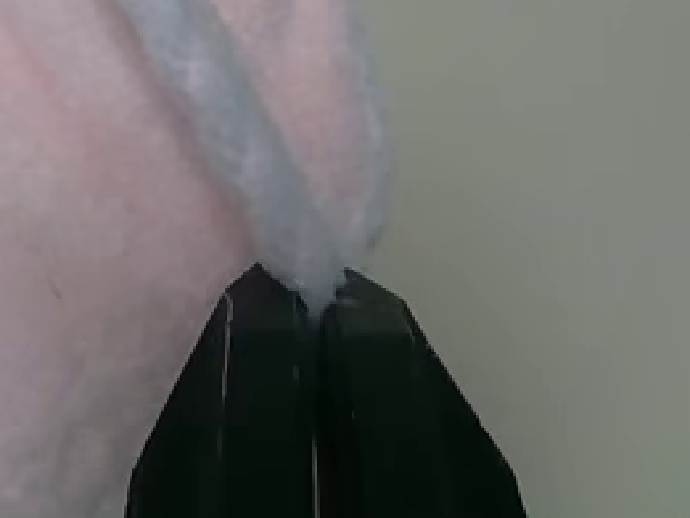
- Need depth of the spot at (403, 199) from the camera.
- 17.4 centimetres
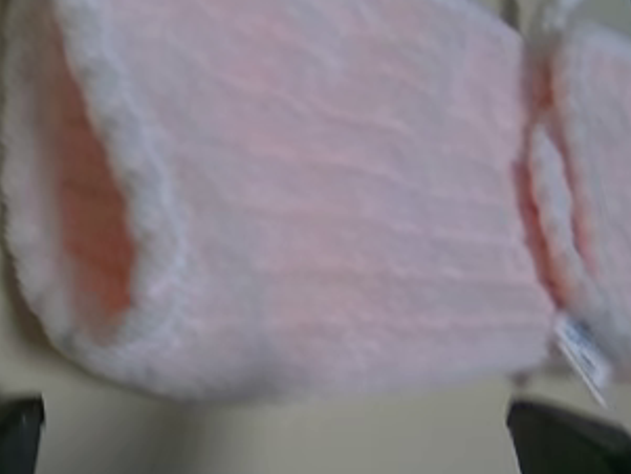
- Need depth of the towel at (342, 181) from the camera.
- 19.7 centimetres
